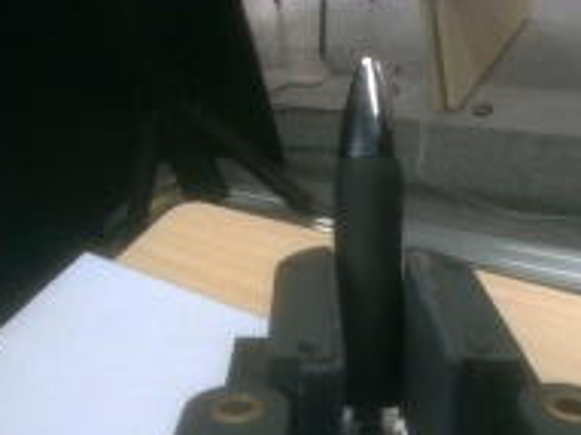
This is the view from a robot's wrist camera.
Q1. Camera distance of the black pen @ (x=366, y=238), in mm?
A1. 86 millimetres

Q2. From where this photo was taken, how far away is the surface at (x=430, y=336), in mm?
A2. 76 millimetres

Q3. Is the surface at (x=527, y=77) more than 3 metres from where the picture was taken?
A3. No

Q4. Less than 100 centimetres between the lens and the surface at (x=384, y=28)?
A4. No

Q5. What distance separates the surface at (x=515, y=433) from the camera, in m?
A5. 0.065 metres

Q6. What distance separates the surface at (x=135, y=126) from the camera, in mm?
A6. 1440 millimetres

